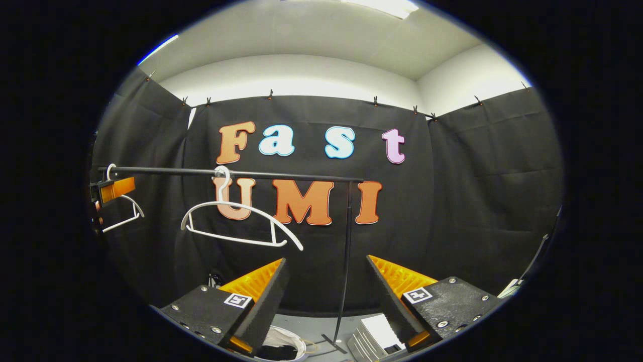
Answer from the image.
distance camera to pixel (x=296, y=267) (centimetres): 96
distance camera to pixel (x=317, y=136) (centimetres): 101
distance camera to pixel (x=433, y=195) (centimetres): 105
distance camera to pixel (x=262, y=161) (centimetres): 97
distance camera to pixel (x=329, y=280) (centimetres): 98
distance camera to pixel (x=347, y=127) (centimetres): 102
